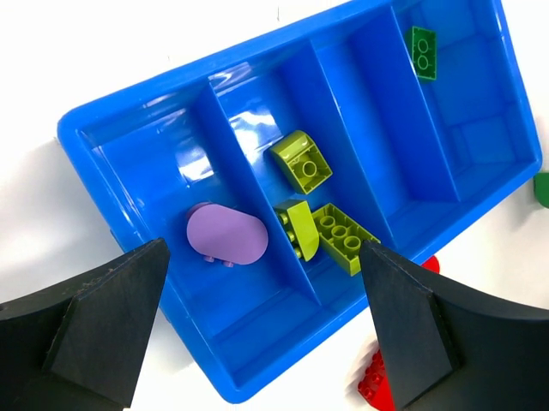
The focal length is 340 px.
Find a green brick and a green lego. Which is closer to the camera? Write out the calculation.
Green brick: at (420, 38), depth ≈ 32.6 cm
Green lego: at (298, 156), depth ≈ 27.8 cm
Compare the depths: 27.8 < 32.6
Answer: green lego
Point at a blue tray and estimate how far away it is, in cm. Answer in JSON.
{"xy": [424, 156], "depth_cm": 31.3}
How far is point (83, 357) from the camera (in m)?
0.086
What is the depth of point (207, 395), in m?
0.288
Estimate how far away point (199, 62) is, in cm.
18.8
